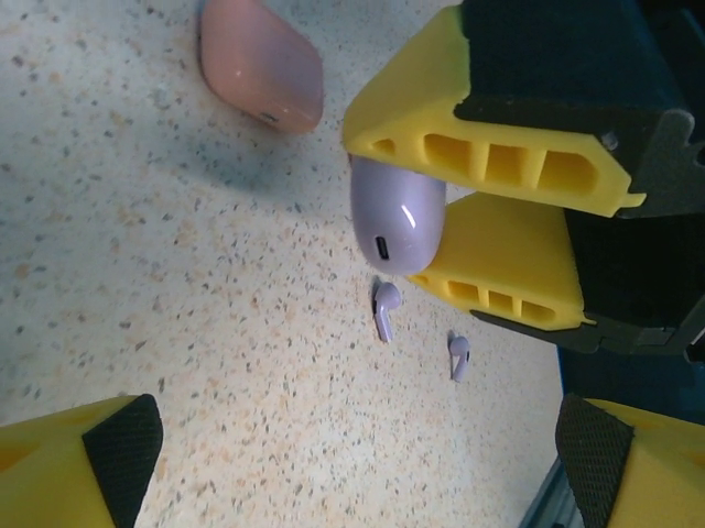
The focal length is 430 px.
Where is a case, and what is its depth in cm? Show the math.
Location: (397, 215)
Opposite edges: (351, 215), (444, 215)
Apparent span = 444 - 351 = 93 px
True span ~ 2.4 cm
Depth = focal length * true span / apparent span = 430 * 2.4 / 93 = 11.1 cm
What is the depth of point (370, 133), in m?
0.098
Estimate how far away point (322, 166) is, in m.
0.217
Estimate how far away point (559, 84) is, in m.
0.074
